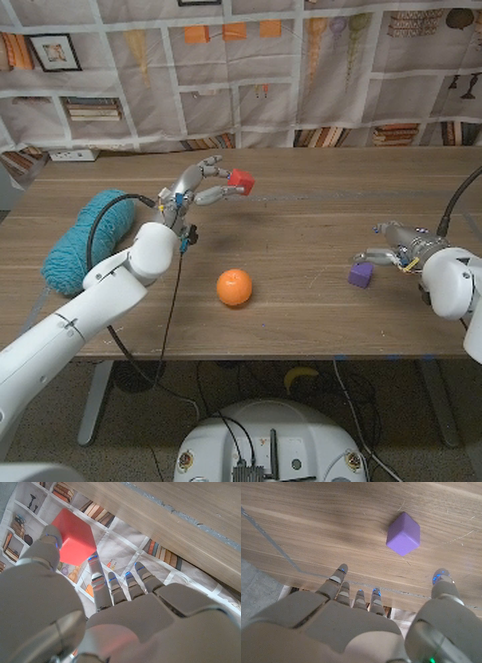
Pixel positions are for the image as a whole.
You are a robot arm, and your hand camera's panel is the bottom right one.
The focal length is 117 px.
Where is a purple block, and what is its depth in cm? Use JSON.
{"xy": [403, 533], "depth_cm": 17.3}
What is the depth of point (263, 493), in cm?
20.1
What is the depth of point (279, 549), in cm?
34.8
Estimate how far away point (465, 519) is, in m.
0.183
